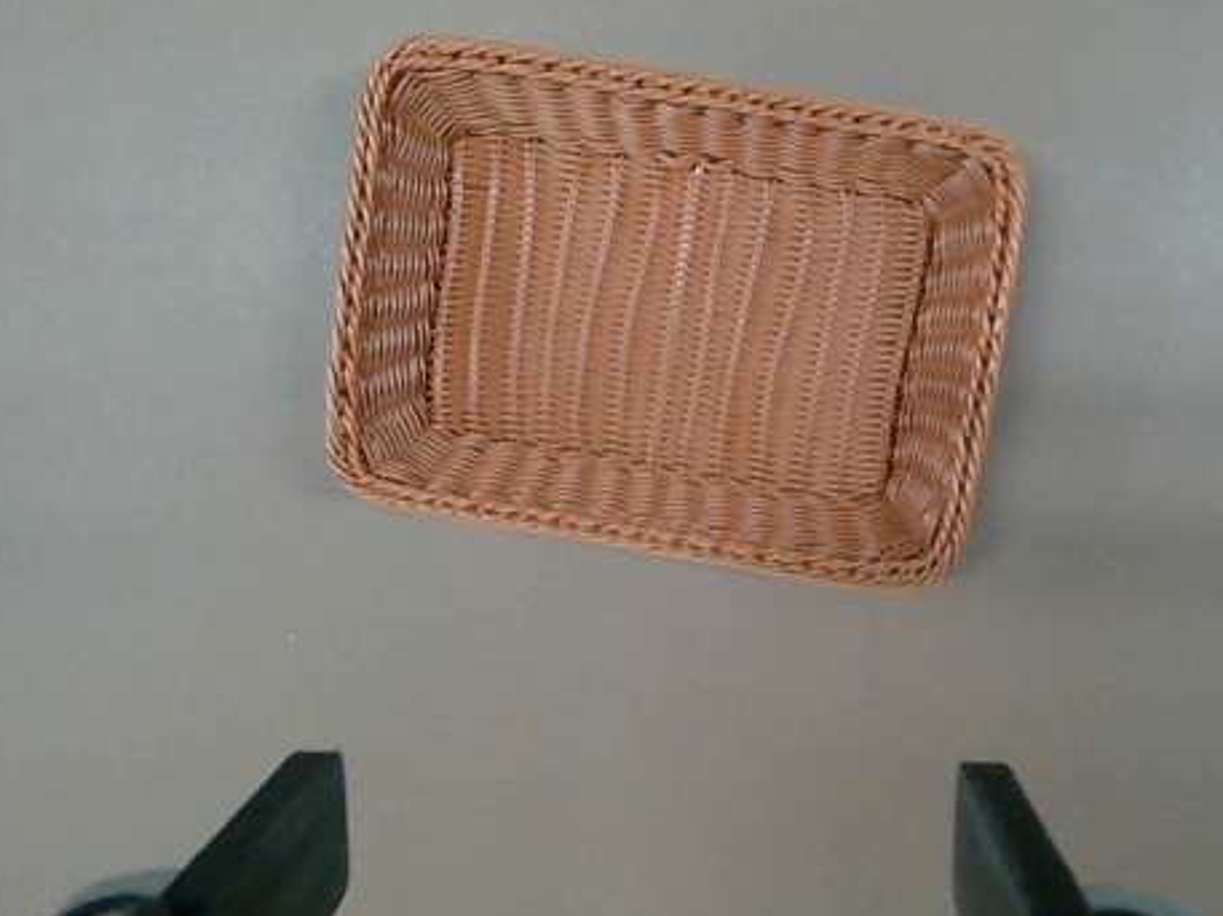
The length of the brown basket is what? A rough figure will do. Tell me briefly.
Around 35 cm, longest side.

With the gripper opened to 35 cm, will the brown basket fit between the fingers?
Yes.

